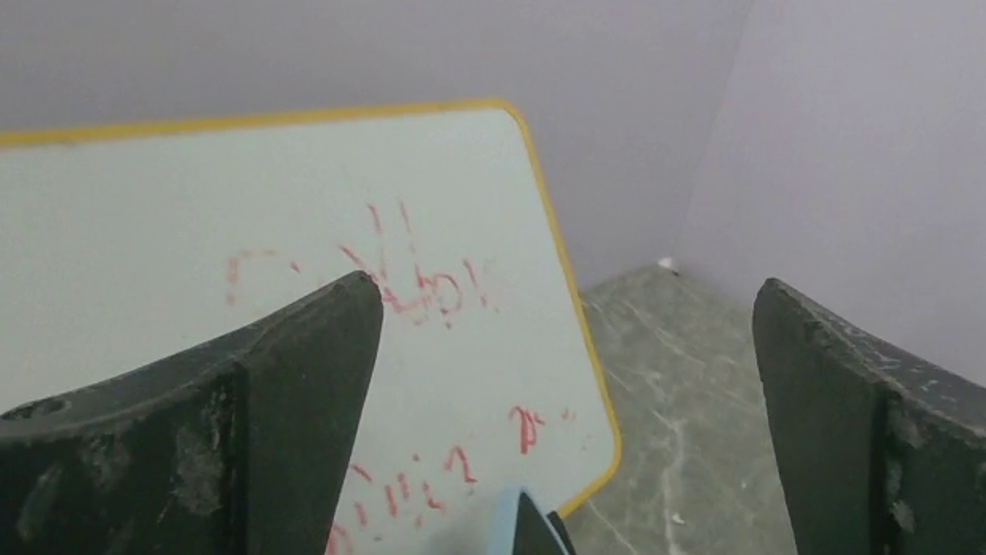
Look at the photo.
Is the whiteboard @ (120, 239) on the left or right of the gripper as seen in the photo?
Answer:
left
